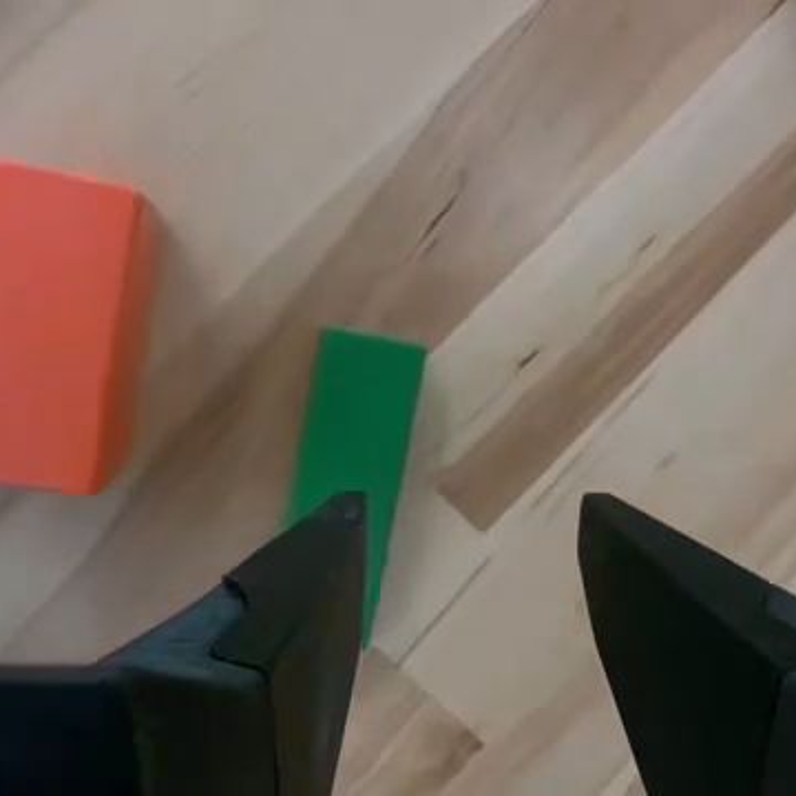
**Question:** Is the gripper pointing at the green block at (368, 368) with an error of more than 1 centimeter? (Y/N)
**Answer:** Y.

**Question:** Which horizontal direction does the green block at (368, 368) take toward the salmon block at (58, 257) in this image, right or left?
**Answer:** Left.

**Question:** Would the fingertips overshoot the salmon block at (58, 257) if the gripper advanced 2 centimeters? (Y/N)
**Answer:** N.

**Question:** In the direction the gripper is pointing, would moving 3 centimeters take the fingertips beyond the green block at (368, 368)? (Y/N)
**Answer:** N.

